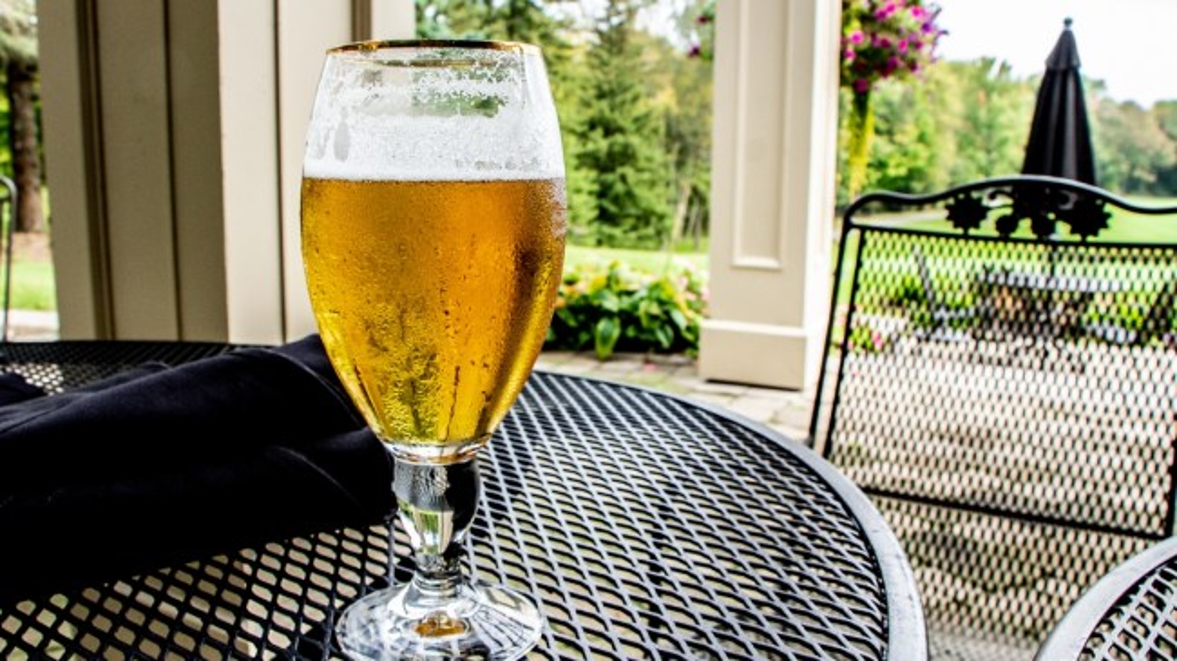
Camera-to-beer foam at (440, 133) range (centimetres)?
47.6
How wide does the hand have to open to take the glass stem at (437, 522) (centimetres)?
2.3
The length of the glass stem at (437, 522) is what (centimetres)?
4.8
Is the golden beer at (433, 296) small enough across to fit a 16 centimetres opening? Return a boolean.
true
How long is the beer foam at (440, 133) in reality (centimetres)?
8.0
